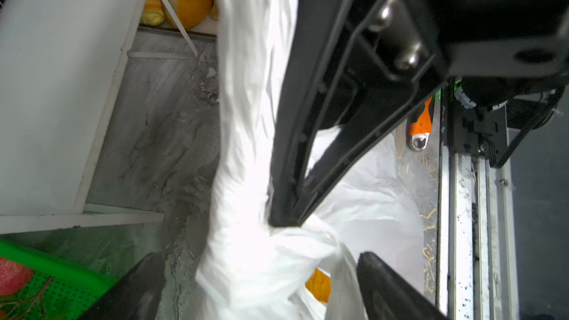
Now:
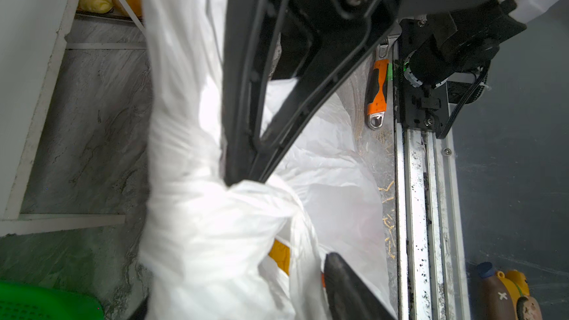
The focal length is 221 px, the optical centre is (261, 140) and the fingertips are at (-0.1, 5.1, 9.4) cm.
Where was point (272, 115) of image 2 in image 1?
[315, 162]
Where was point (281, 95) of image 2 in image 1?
[324, 144]
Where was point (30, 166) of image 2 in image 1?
[93, 167]
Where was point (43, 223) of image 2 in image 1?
[101, 217]
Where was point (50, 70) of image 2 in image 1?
[114, 82]
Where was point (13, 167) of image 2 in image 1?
[81, 167]
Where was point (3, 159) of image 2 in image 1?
[74, 160]
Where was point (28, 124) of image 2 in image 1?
[94, 131]
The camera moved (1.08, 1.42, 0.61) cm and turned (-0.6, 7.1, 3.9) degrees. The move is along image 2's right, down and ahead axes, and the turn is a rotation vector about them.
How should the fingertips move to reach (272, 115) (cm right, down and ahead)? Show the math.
Same point in image 1: (315, 162)
Lens distortion: small
Corrected for the turn = (315, 162) rotated by (0.6, -7.1, -3.9) degrees = (288, 156)
Parallax in y = 156 − 115 = 41 px
Pixels from centre = 156 − 140 = 16 px
Depth = (focal length × move down − pixels from centre × move ahead) ÷ parallax = (221 × 1.42 − 16 × 0.61) ÷ 41 = (313.82 − 9.76) ÷ 41 = 304.06 ÷ 41 = 7.4 cm
Right of the camera = (x − centre x) × depth ÷ focal length = (272 − 261) × 7.4 ÷ 221 = 0.4 cm
Down from the camera = (y − centre y) × depth ÷ focal length = (115 − 140) × 7.4 ÷ 221 = -0.8 cm
From the fingertips = (right, down, depth) − fingertips = (0.4, -0.8, 7.4) − (-0.1, 5.1, 9.4) = (0.5, -5.9, -2.0) cm
Between the fingers? no
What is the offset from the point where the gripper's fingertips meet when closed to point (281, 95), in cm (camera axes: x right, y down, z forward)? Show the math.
Same point in image 1: (324, 144)
Lens distortion: small, but non-square pixels can throw off triangulation
Depth by eye ≈ 8.5 cm
Right of the camera = (x − centre x) × depth ÷ focal length = (281 − 261) × 8.5 ÷ 221 = 0.8 cm
Down from the camera = (y − centre y) × depth ÷ focal length = (95 − 140) × 8.5 ÷ 221 = -1.7 cm
From the fingertips = (right, down, depth) − fingertips = (0.8, -1.7, 8.5) − (-0.1, 5.1, 9.4) = (0.9, -6.8, -0.9) cm
Between the fingers? no
